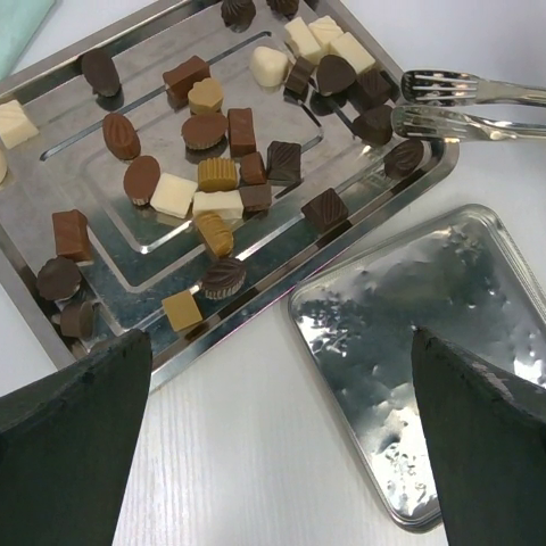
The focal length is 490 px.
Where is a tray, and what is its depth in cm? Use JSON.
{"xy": [66, 175], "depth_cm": 36.3}
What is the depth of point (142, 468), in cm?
32.0
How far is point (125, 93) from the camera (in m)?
0.387
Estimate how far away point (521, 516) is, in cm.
7.9
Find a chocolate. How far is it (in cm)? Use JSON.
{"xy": [99, 71], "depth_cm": 37.4}
